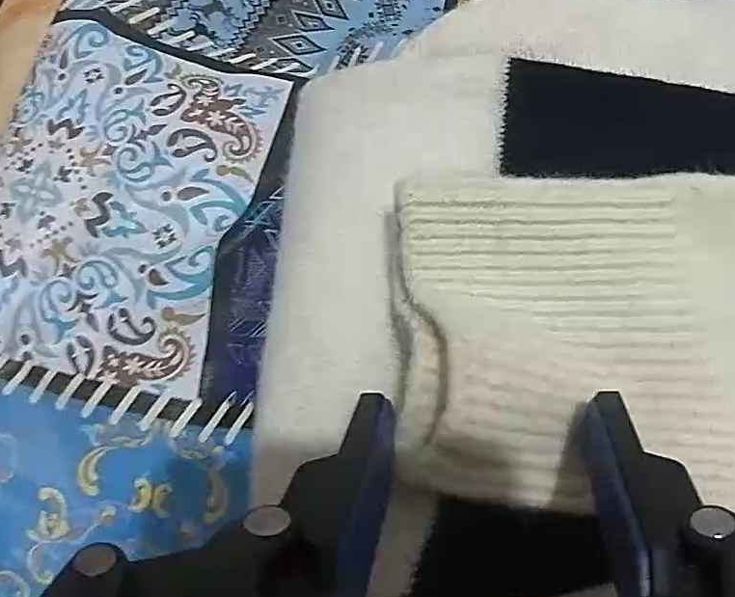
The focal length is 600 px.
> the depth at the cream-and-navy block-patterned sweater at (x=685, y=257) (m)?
Approximately 0.127 m.
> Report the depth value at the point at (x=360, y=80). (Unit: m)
The point at (x=360, y=80) sits about 0.172 m away.
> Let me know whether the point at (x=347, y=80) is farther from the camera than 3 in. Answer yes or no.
yes
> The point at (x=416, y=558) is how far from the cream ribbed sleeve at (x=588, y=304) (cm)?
Somewhere around 6.7 cm.
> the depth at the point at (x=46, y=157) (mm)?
Around 189 mm.
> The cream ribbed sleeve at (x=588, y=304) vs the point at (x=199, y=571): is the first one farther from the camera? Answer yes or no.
yes
